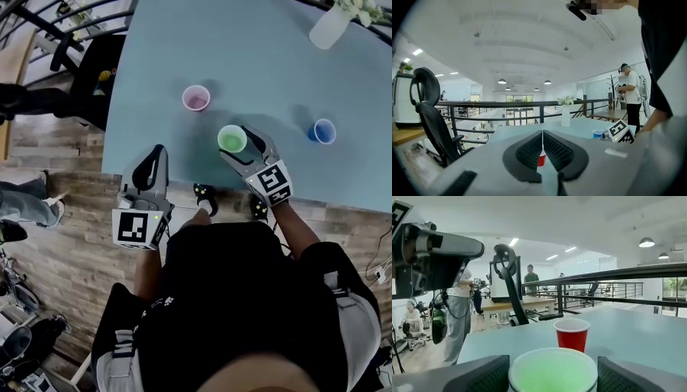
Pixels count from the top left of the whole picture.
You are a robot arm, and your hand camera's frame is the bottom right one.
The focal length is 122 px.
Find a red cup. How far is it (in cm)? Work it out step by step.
Pixel: (571, 335)
Edge pixels: (555, 330), (586, 337)
Apparent span = √((586 - 555)² + (337 - 330)²) = 32 px
Physical span ≈ 6.1 cm
Depth = focal length × physical span / apparent span = 122 × 6.1 / 32 = 23.3 cm
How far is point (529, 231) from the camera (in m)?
2.830
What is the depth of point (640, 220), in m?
3.530
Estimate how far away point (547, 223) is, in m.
3.016
